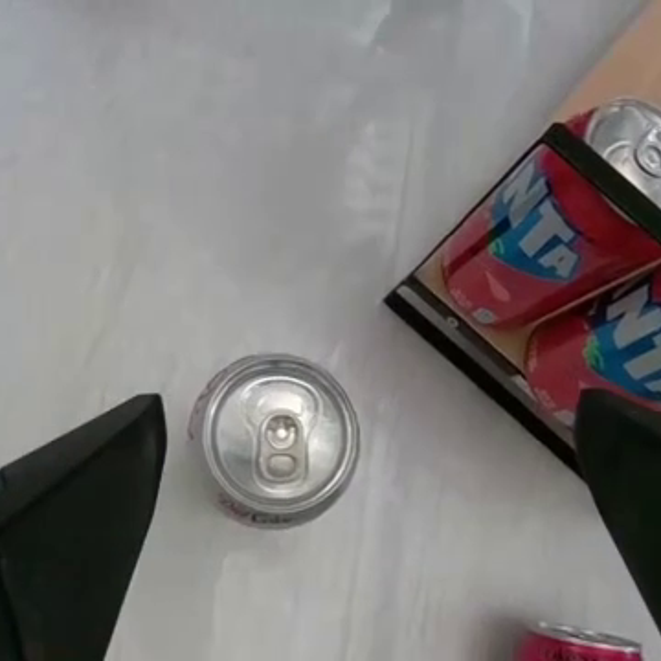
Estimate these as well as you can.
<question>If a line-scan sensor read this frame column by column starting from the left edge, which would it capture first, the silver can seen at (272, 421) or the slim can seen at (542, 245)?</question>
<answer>the silver can</answer>
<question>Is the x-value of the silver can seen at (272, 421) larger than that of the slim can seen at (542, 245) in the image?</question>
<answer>no</answer>
